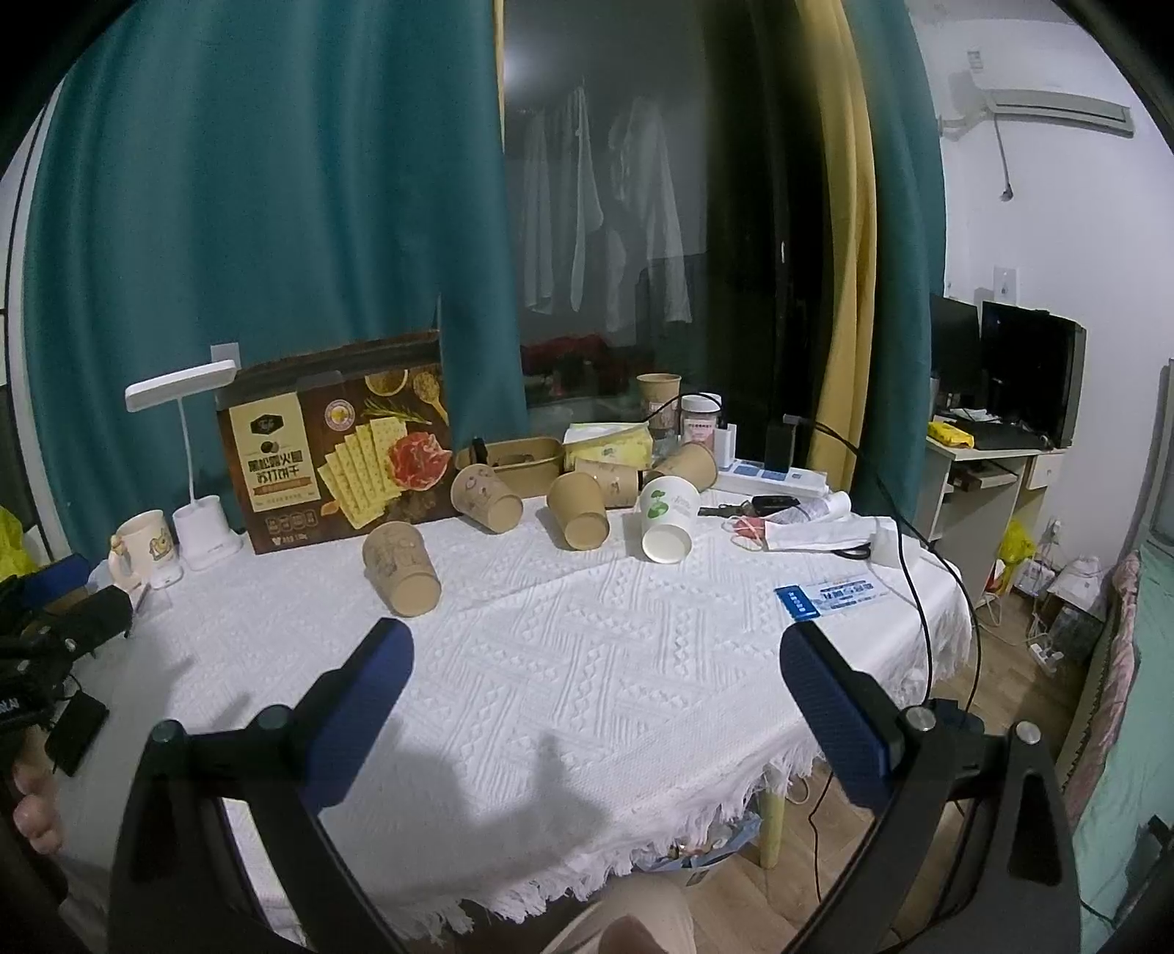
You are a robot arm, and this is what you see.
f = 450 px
| true width of the white cup at [670, 501] (cm) | 6 |
| the white cup at [670, 501] major axis length (cm) | 10 |
| distance the white lamp at [210, 544] to the white cup at [670, 501] (cm) | 67 |
